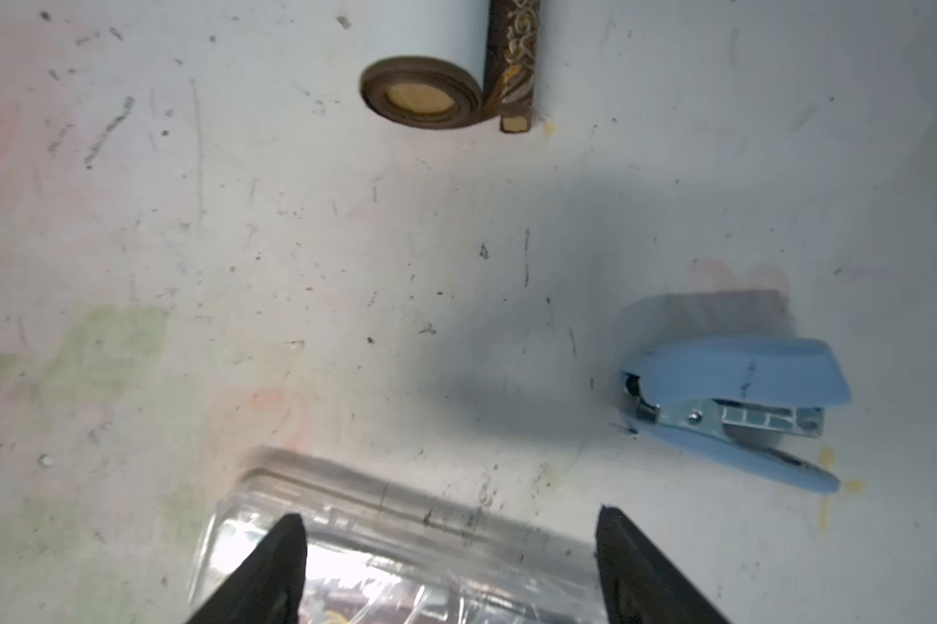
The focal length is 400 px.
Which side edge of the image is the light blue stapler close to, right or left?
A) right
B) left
A)
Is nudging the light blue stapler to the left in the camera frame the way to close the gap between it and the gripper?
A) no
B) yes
B)
